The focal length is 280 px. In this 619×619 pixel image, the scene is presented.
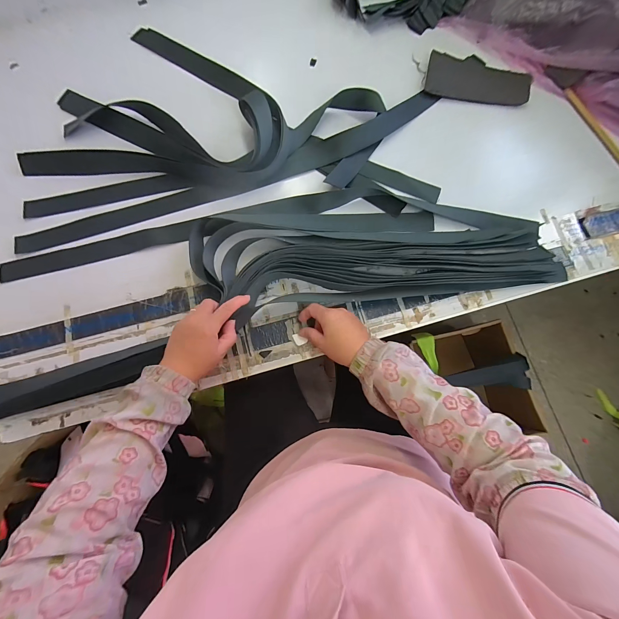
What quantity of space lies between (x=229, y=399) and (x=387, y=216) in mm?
463

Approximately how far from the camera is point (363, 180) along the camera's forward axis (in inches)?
21.35

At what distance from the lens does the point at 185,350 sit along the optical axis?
1.258 feet

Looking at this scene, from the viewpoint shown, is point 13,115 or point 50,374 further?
point 13,115

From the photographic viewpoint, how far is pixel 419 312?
0.490 metres

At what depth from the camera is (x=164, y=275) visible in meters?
0.498

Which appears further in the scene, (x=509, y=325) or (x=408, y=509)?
(x=509, y=325)

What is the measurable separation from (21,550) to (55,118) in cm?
69.9

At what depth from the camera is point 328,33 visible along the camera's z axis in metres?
0.617

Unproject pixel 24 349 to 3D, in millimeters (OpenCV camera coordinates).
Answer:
(-466, 65, 464)

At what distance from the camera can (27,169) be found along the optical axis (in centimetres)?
52.4

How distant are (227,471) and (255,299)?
32.6 cm

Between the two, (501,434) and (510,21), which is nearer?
(501,434)

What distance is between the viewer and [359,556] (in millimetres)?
204

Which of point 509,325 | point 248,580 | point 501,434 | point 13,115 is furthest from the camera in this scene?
point 509,325

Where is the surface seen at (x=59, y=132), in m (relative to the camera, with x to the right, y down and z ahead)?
(-0.479, -0.340, 0.544)

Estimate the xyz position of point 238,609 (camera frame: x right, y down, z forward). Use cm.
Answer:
(-4.8, 20.6, 19.5)

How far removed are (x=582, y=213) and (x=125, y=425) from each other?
79.9 centimetres

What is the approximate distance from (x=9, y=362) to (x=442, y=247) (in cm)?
74.5

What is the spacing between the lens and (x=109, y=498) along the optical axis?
275 millimetres

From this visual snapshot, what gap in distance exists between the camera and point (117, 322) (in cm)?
47.5

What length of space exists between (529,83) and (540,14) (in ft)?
0.374

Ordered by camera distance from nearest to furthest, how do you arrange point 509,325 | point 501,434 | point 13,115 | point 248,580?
point 248,580
point 501,434
point 13,115
point 509,325
